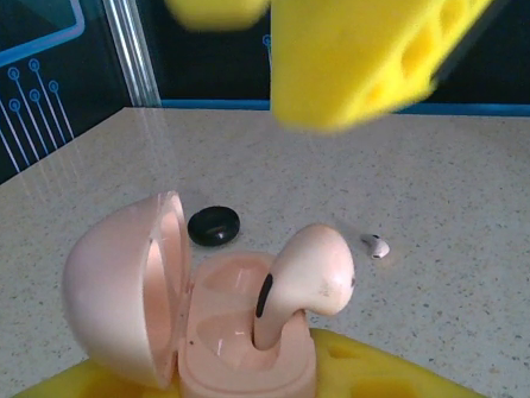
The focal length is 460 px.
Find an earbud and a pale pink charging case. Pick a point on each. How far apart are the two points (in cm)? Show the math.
Earbud: at (310, 276), depth: about 7.2 cm
Pale pink charging case: at (139, 310), depth: about 5.6 cm
Offset in the image plane: about 2.3 cm
Depth offset = 7.2 - 5.6 = 1.6 cm
Straight-line distance = sqrt(offset in the image plane^2 + depth offset^2) = sqrt(2.3^2 + 1.6^2) = 2.8 cm
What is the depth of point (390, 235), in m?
0.396
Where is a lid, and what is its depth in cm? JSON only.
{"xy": [128, 269], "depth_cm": 6.1}
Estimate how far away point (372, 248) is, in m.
0.375
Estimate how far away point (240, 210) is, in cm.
46.9
